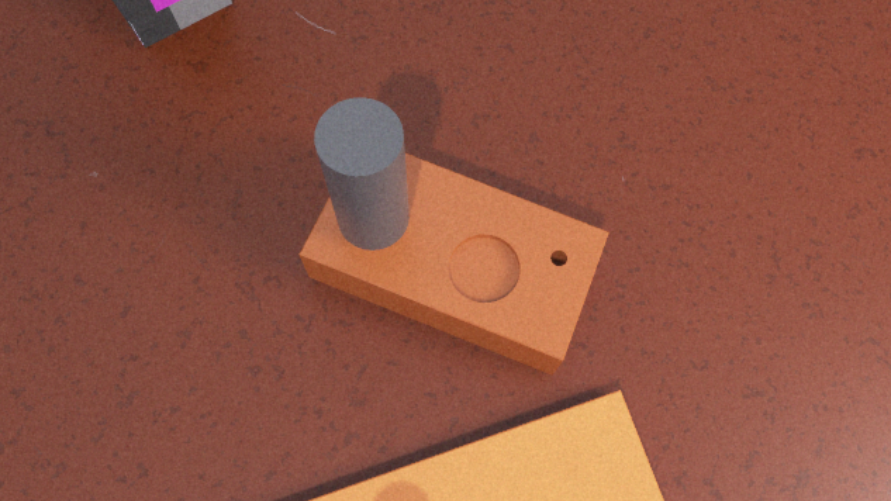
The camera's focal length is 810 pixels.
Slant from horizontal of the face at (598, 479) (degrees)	0°
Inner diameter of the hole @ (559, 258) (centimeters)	0.6 cm
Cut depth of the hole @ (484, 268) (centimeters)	0.3 cm
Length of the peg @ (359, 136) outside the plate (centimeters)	6.4 cm
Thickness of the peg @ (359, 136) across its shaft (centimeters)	2.6 cm
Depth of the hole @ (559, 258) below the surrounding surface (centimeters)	1.1 cm
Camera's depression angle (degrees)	71°
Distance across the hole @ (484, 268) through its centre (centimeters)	2.6 cm
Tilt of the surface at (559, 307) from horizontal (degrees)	0°
